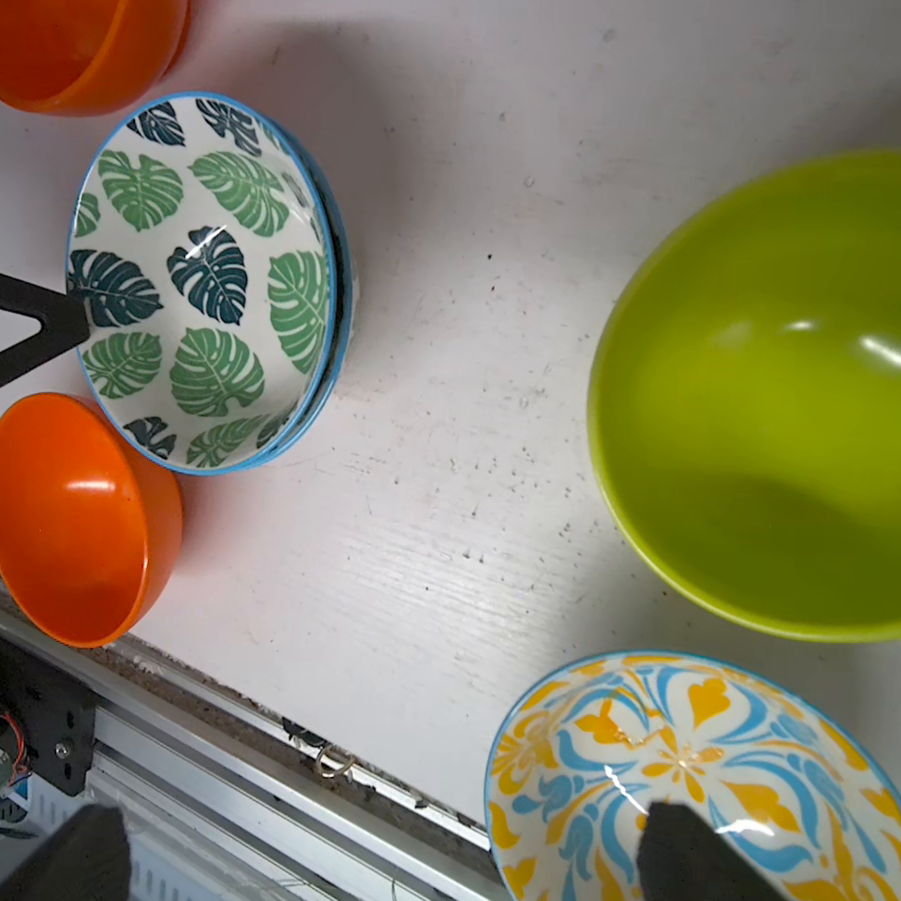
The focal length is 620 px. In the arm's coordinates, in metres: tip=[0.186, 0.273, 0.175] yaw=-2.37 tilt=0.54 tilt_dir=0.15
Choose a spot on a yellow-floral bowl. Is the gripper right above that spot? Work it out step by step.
Yellow-floral bowl: at (635, 730)
Going straight down, the gripper lands at: (574, 561)
Offset right in the image ≈ 0.026 m
Offset up in the image ≈ -0.056 m
Image right, in the arm's axes = (cos(yaw), sin(yaw)) = (cos(-2.37), sin(-2.37)) = (-0.717, -0.697)
Image up, in the arm's axes = (-sin(yaw), cos(yaw)) = (0.697, -0.717)
Move = offset right × image right + offset up × image up = 0.026 × (-0.717, -0.697) + (-0.056) × (0.697, -0.717) = (-0.058, 0.022) m
New position = tip + move = (0.186, 0.273) + (-0.058, 0.022) = (0.128, 0.295) m
Length of the move = √((-0.058)² + 0.022²) = 0.062 m
Lined up (within 0.02 m)? 0.062 ≥ 0.02, so no
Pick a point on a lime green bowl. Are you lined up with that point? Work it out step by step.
Lime green bowl: at (870, 376)
Going straight down, the gripper lands at: (574, 561)
Offset right in the image ≈ 0.083 m
Offset up in the image ≈ 0.067 m
Image right, in the arm's axes = (cos(yaw), sin(yaw)) = (cos(-2.37), sin(-2.37)) = (-0.717, -0.697)
Image up, in the arm's axes = (-sin(yaw), cos(yaw)) = (0.697, -0.717)
Move = offset right × image right + offset up × image up = 0.083 × (-0.717, -0.697) + 0.067 × (0.697, -0.717) = (-0.013, -0.106) m
New position = tip + move = (0.186, 0.273) + (-0.013, -0.106) = (0.173, 0.167) m
Length of the move = √((-0.013)² + (-0.106)²) = 0.107 m
Lined up (within 0.02 m)? 0.107 ≥ 0.02, so no
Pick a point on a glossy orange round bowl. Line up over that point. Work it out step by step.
Glossy orange round bowl: at (68, 9)
Going straight down, the gripper lands at: (574, 561)
Offset right in the image ≈ -0.222 m
Offset up in the image ≈ 0.215 m
Image right, in the arm's axes = (cos(yaw), sin(yaw)) = (cos(-2.37), sin(-2.37)) = (-0.717, -0.697)
Image up, in the arm's axes = (-sin(yaw), cos(yaw)) = (0.697, -0.717)
Move = offset right × image right + offset up × image up = -0.222 × (-0.717, -0.697) + 0.215 × (0.697, -0.717) = (0.309, 0.001) m
New position = tip + move = (0.186, 0.273) + (0.309, 0.001) = (0.495, 0.274) m
Length of the move = √(0.309² + 0.001²) = 0.309 m
Lined up before the move (within 0.02 m)? 0.309 ≥ 0.02, so no
